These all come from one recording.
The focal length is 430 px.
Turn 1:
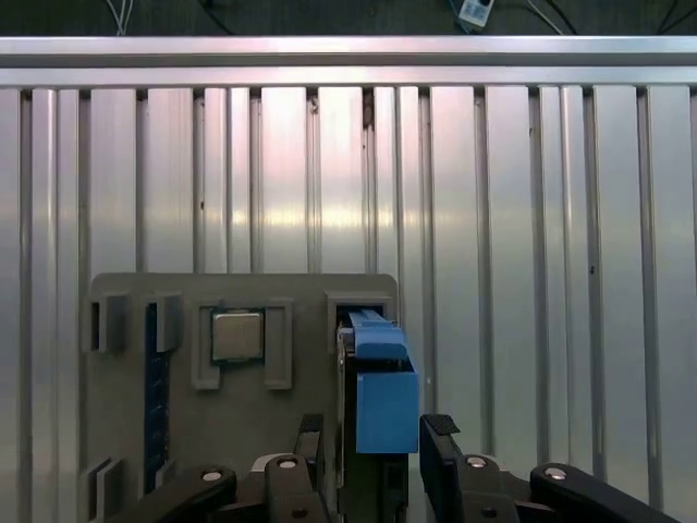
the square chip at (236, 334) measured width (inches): 1.3
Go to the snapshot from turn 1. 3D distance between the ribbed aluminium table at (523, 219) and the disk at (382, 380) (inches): 8.4
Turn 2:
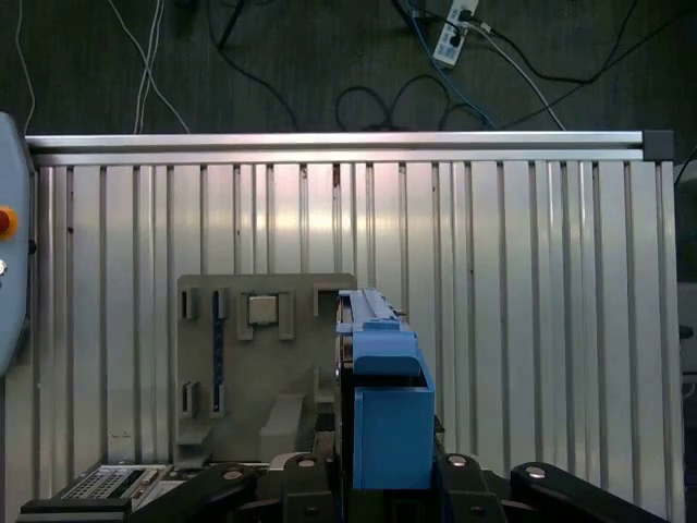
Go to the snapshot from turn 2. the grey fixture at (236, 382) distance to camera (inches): 19.8
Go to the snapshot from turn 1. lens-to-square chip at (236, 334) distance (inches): 11.1
